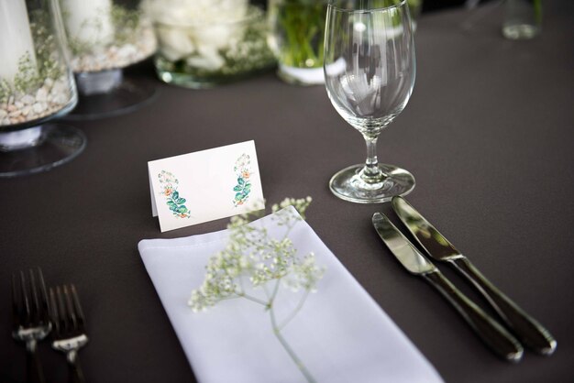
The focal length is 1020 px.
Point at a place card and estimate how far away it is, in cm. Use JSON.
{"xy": [205, 185], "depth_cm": 90.6}
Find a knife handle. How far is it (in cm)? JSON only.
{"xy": [509, 311], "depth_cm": 75.3}
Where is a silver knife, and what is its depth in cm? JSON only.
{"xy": [477, 279], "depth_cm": 79.3}
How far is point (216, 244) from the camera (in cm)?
86.9
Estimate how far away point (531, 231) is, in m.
0.864
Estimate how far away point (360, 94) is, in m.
0.894
